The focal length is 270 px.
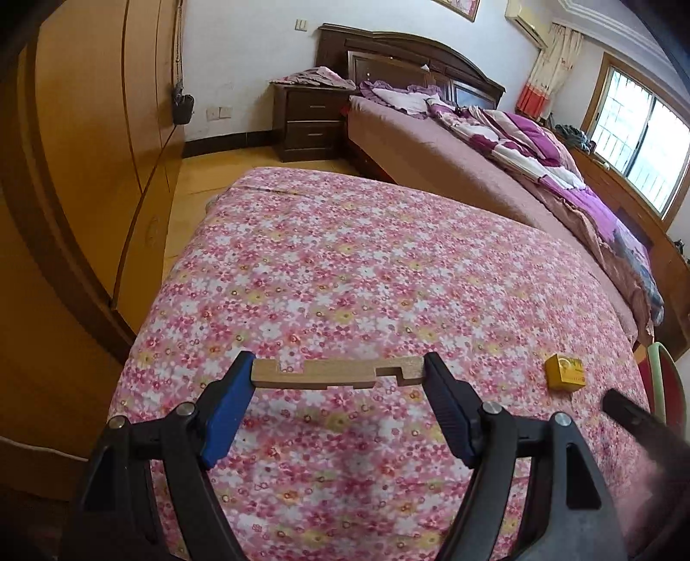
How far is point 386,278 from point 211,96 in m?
1.840

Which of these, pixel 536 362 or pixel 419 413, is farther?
pixel 536 362

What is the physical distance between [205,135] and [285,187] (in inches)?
68.62

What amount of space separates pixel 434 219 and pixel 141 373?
0.985 ft

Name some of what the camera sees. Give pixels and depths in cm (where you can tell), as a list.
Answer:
- small yellow box (565,373)
- dark nightstand (311,121): 139.7 cm
- floral-clothed table (345,268): 20.5 cm
- flat notched wooden strip (302,376): 10.2 cm

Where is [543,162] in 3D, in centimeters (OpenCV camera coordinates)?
(123.4, -75.4, 113.9)

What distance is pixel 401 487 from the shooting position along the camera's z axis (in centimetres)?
10.7

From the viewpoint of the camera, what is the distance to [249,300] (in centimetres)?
17.0

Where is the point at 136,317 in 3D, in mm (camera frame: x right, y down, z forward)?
(-459, 72, 459)

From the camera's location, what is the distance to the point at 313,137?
1478mm

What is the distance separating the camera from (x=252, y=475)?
0.101 meters

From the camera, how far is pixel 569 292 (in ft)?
0.804

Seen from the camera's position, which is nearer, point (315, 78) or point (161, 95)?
point (161, 95)

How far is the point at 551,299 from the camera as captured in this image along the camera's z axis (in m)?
0.226

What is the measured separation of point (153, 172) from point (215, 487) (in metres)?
0.980

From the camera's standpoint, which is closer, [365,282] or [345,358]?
[345,358]

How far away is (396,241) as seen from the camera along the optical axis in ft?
0.783

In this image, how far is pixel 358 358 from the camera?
0.513ft
